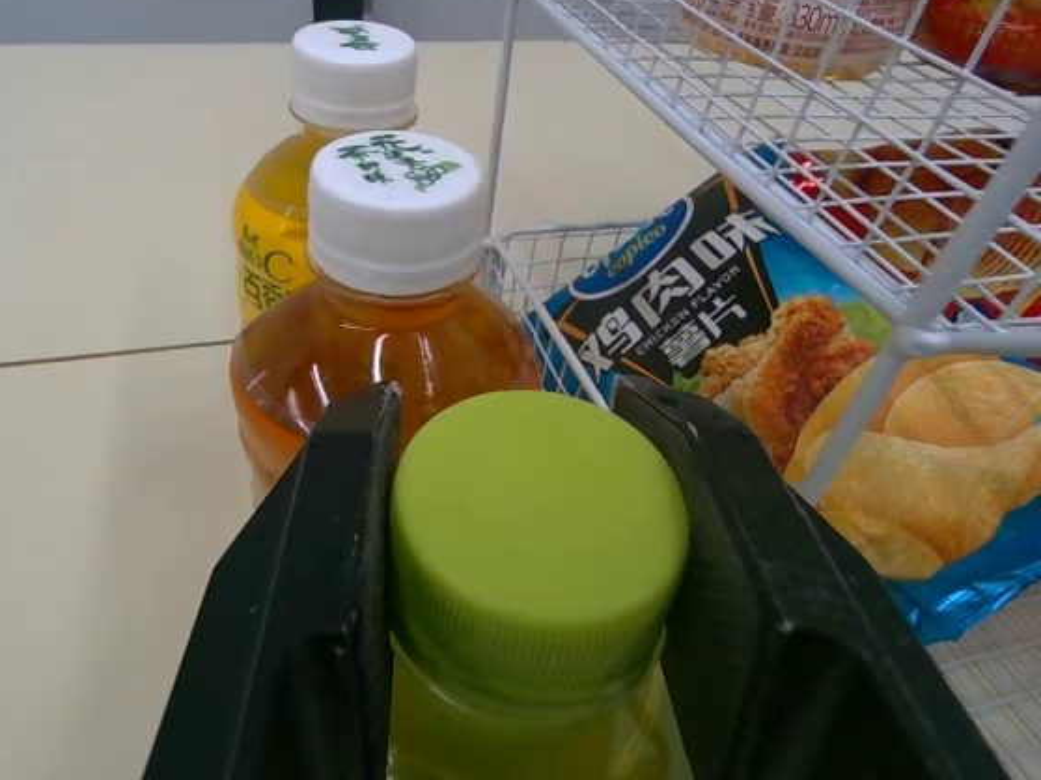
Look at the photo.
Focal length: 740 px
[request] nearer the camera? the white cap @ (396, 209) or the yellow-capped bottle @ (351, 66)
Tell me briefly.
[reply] The white cap is closer to the camera.
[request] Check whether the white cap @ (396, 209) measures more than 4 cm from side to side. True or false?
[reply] False.
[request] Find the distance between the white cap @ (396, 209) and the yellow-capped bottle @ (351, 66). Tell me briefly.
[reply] Just about 6.2 cm.
